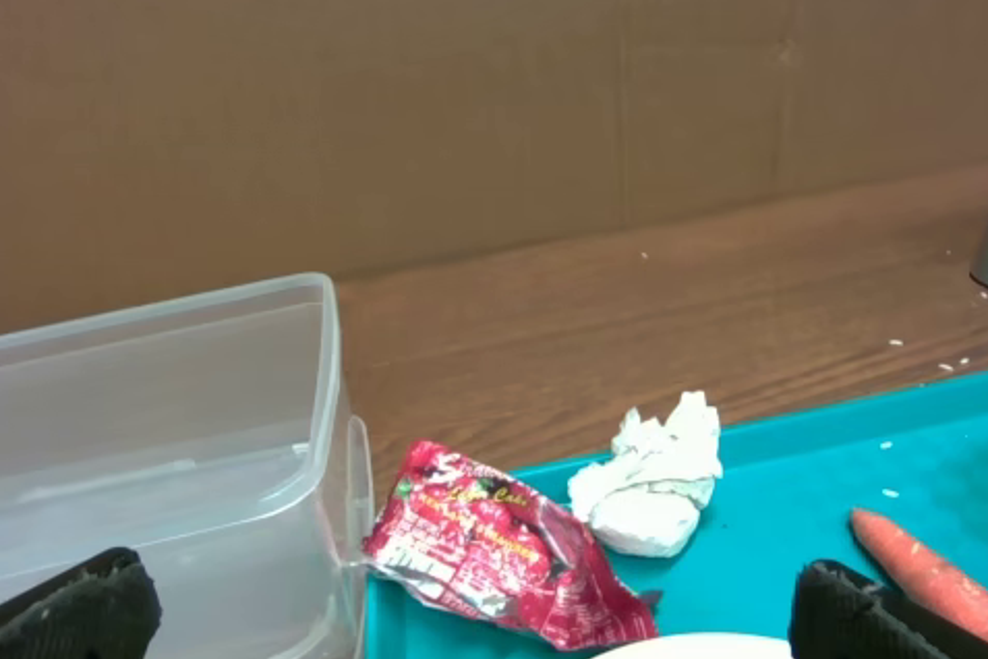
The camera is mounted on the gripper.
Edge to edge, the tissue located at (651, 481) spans 0.048 m.
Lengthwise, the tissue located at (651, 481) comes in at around 0.079 m.
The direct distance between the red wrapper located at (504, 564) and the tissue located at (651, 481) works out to 0.072 m.
